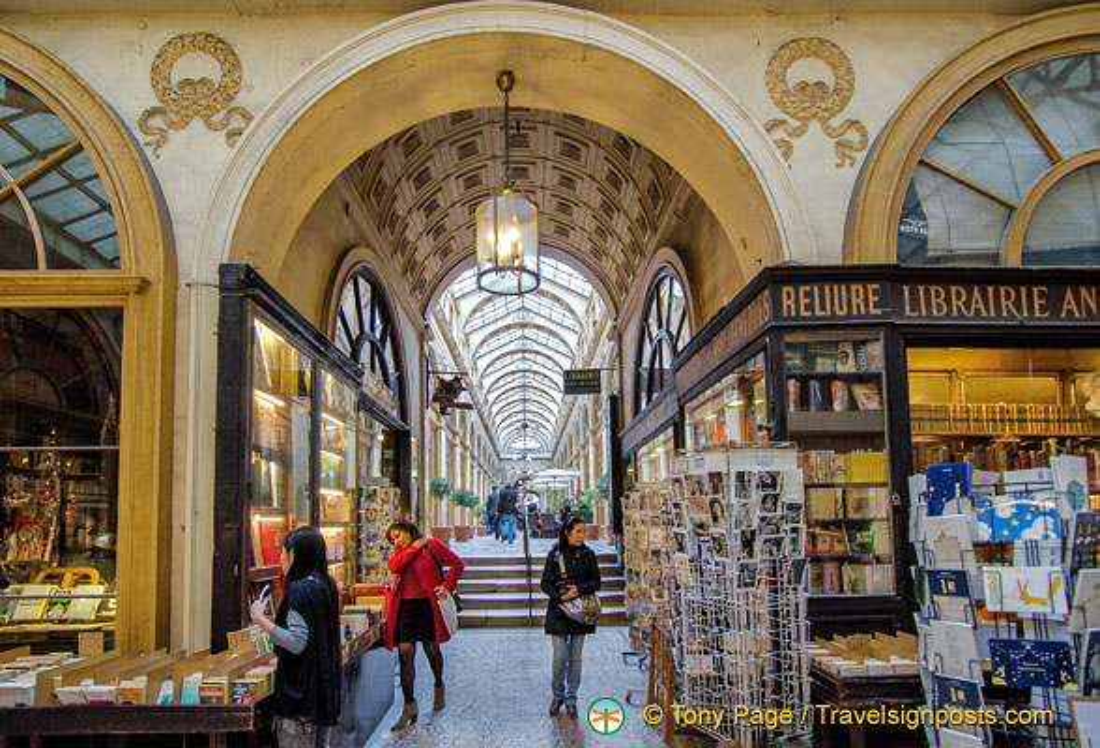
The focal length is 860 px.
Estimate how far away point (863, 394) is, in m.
6.438
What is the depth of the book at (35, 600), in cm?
596.5
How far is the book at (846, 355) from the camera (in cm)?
650.8
